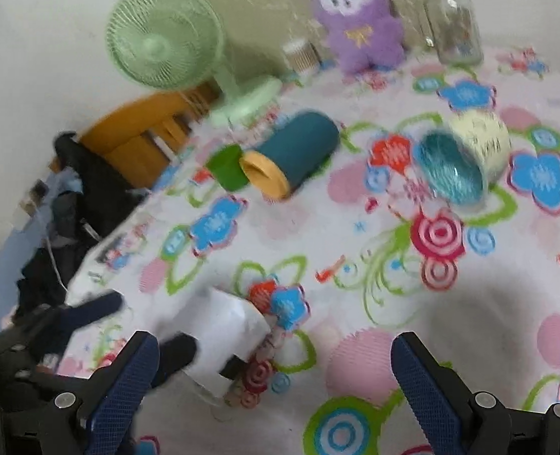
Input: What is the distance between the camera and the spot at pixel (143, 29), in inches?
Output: 15.5 inches, roughly.
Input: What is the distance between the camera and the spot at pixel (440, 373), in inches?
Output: 3.1 inches, roughly.
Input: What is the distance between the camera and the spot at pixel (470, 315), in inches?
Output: 7.0 inches, roughly.
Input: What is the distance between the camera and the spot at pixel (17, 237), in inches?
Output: 39.3 inches, roughly.
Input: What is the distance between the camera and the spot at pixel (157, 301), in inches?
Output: 13.4 inches, roughly.
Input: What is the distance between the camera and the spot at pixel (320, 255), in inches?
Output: 10.8 inches, roughly.
